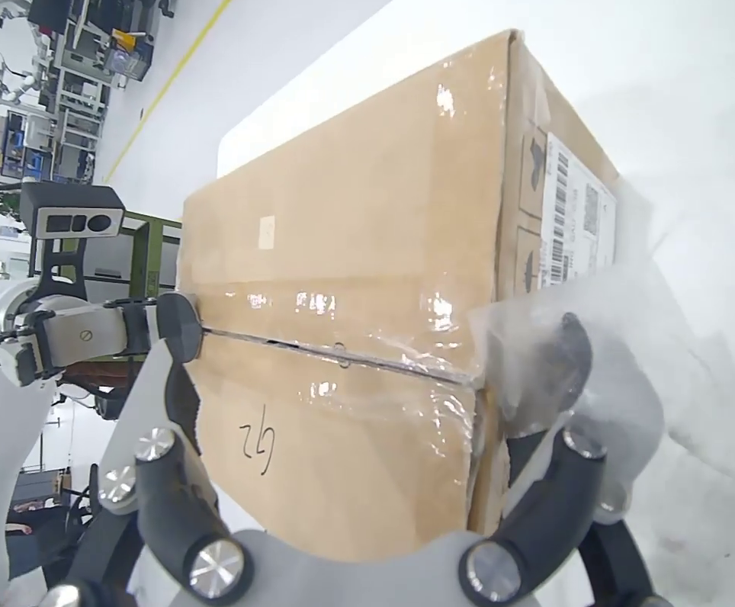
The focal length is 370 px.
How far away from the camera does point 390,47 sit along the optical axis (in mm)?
393

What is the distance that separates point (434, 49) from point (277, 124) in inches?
11.19

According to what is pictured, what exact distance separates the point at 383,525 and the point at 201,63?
11.924 feet

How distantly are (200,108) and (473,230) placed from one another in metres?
3.284

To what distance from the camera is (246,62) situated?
2236mm

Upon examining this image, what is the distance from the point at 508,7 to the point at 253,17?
2608 millimetres

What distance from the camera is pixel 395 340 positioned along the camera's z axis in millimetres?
150

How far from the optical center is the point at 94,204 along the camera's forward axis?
286 mm

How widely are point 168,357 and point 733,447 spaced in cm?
28.6

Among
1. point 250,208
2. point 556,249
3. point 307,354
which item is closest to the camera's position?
point 556,249

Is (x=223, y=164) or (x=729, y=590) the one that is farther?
(x=223, y=164)

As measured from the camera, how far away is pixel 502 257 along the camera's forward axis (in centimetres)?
11.7

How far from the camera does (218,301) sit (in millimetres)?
276

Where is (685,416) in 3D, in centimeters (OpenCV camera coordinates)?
(19.0, 6.7, 20.3)

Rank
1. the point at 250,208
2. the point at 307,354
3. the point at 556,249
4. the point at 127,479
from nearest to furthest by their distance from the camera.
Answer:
the point at 127,479
the point at 556,249
the point at 307,354
the point at 250,208

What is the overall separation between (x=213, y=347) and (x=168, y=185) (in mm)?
3479

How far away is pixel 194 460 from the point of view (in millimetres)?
80

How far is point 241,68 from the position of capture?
229.4cm

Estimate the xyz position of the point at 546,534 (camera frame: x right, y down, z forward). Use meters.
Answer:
(0.031, 0.040, 0.059)

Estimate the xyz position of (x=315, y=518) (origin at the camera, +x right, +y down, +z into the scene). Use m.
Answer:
(-0.029, 0.113, 0.184)

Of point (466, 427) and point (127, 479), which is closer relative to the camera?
point (127, 479)

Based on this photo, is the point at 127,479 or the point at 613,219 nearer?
the point at 127,479

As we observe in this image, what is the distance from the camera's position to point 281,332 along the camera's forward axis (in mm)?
212
